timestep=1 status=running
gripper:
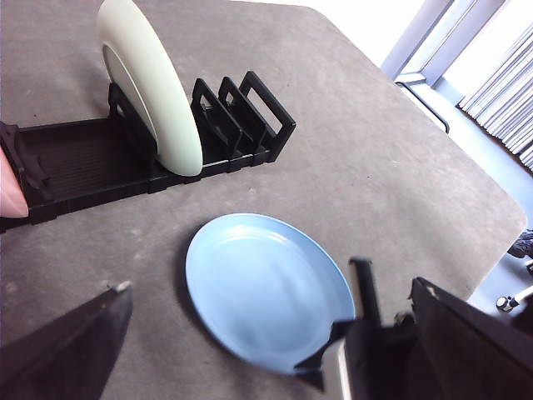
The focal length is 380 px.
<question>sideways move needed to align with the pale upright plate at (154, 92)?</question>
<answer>0.105 m left</answer>
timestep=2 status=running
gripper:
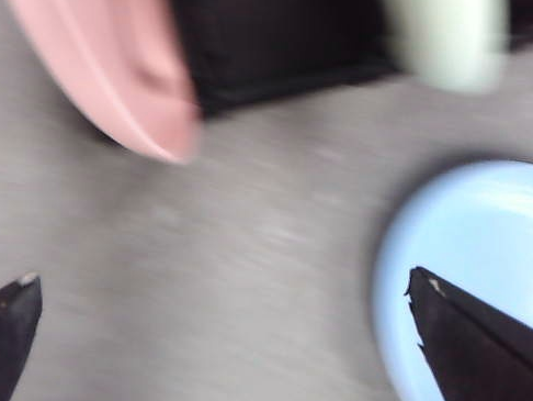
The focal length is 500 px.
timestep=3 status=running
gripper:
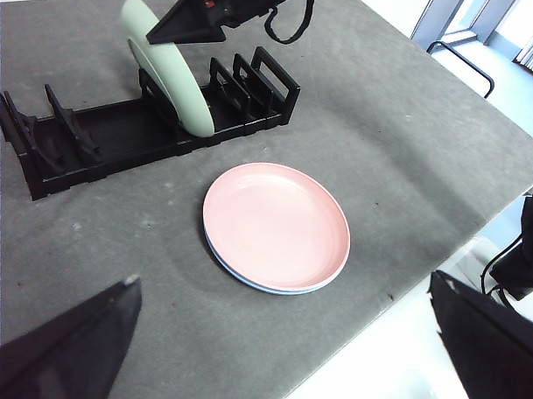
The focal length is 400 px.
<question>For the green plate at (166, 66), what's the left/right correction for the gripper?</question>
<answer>0.139 m left</answer>
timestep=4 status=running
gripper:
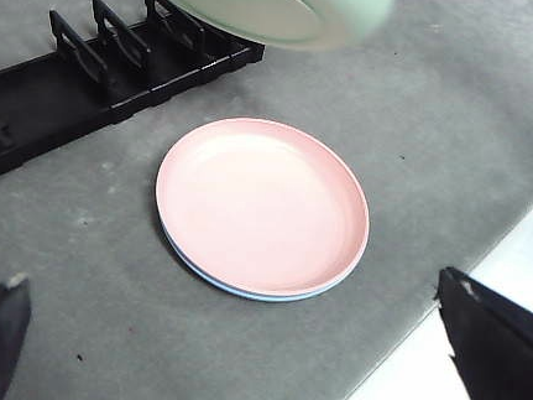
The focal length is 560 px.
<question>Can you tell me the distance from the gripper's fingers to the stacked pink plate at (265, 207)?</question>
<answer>0.424 m</answer>
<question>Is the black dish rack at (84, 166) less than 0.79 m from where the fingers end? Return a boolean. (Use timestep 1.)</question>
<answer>True</answer>
